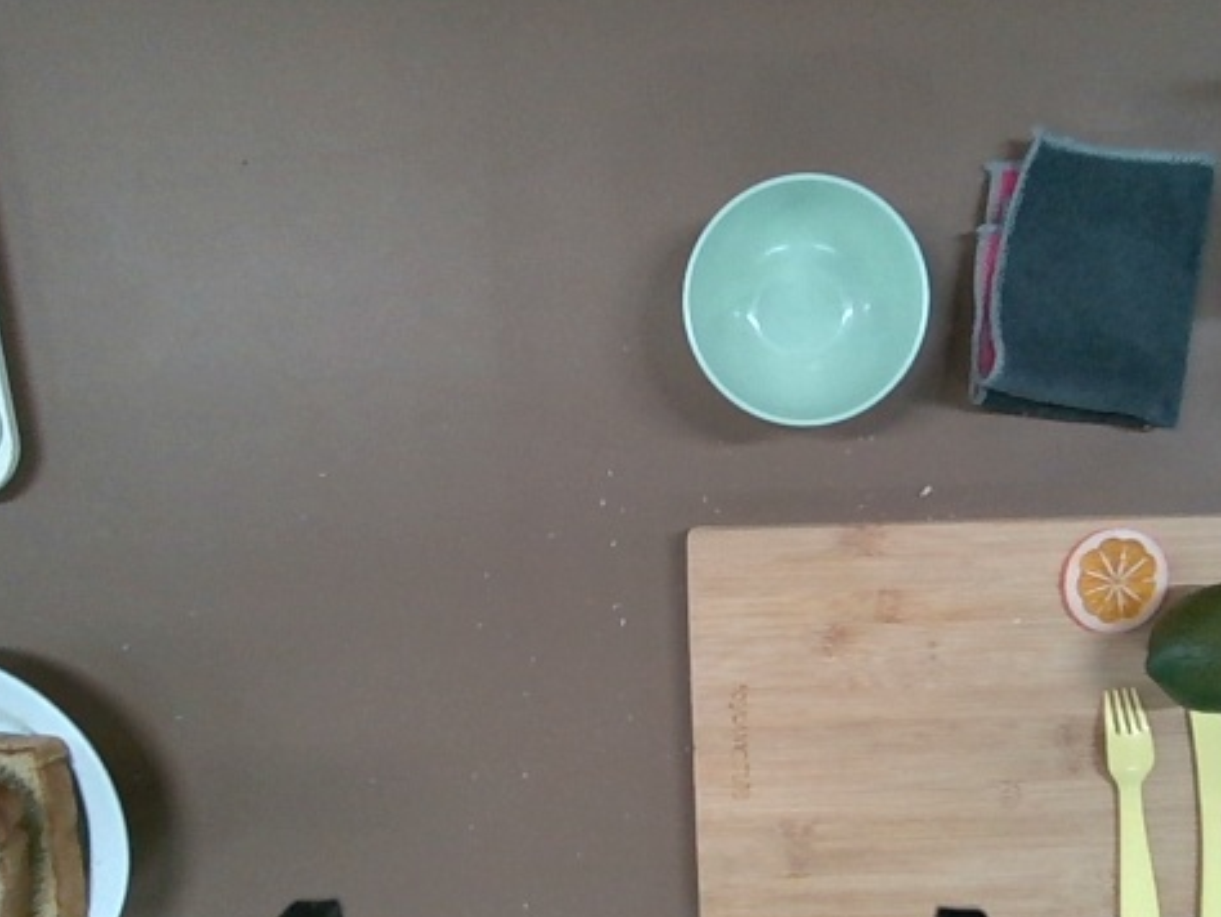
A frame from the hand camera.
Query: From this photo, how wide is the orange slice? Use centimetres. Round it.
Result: Approx. 6 centimetres.
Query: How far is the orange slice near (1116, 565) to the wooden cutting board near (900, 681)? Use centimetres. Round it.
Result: Approx. 13 centimetres.
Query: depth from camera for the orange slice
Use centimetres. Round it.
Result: Approx. 54 centimetres.
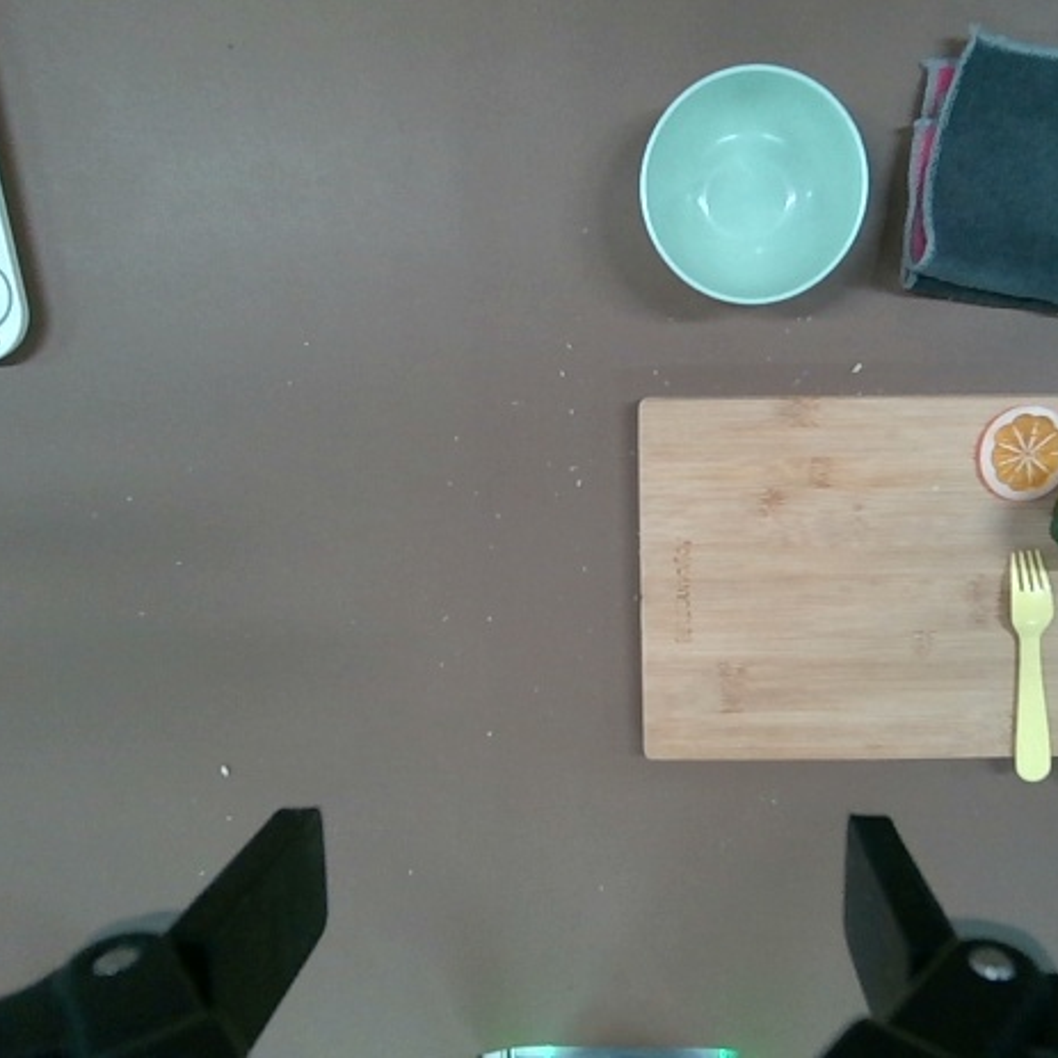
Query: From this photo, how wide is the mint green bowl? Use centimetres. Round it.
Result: Approx. 12 centimetres.
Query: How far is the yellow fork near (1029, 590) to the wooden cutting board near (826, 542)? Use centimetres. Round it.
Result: Approx. 13 centimetres.
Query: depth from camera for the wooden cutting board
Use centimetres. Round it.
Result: Approx. 55 centimetres.
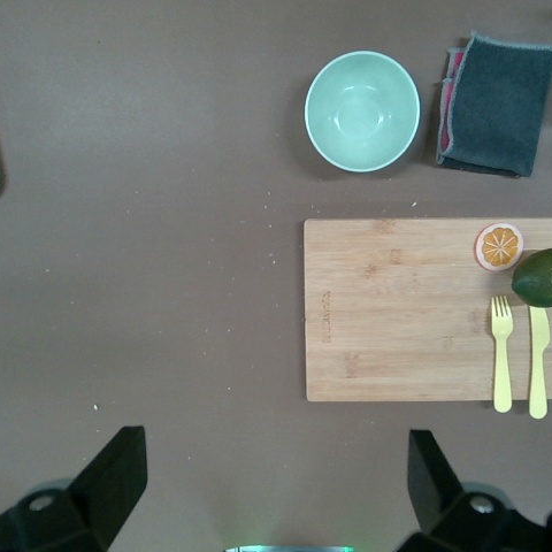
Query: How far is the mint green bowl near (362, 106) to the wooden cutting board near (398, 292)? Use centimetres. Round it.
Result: Approx. 22 centimetres.
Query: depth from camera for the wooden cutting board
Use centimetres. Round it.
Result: Approx. 55 centimetres.
